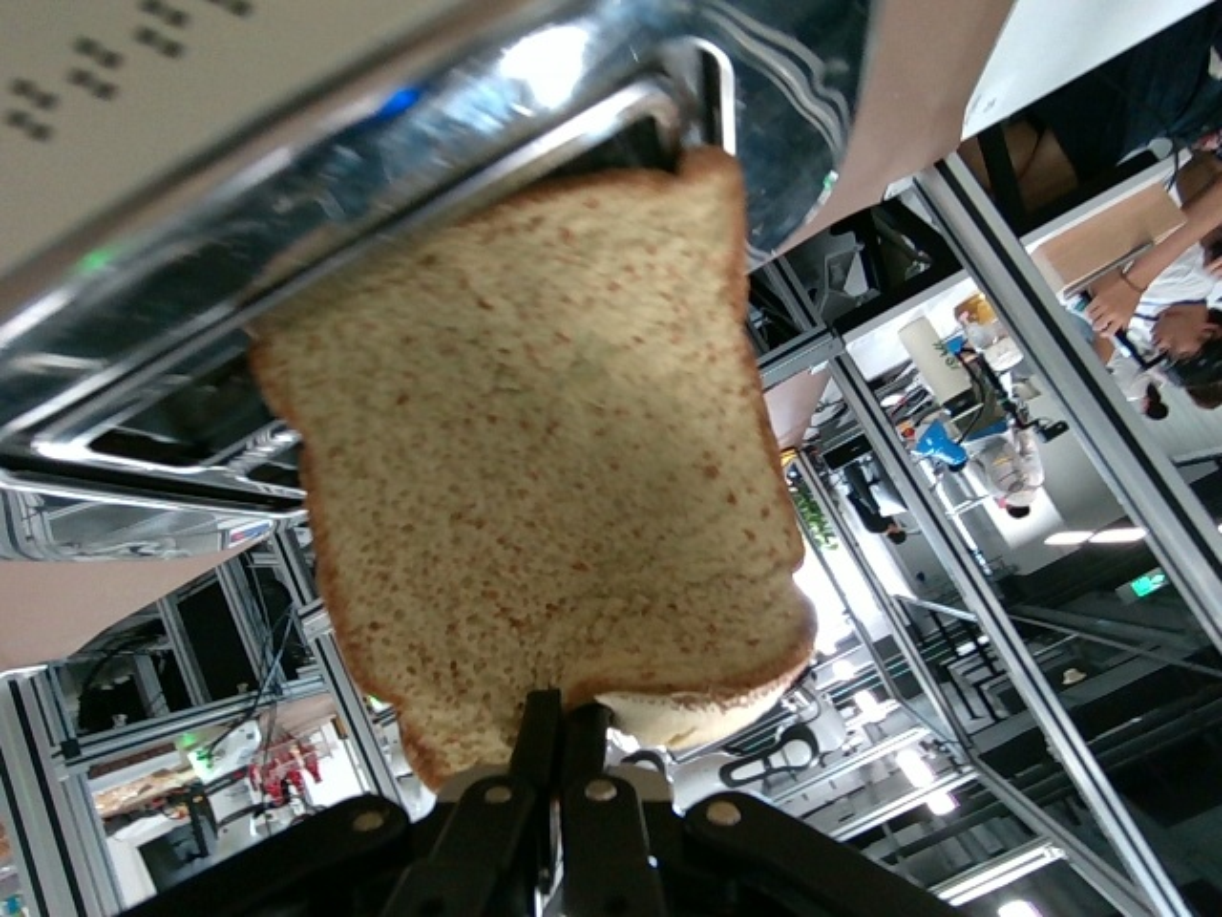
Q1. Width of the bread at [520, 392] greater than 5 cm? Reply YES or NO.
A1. YES.

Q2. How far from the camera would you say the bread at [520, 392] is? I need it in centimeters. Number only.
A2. 15.3

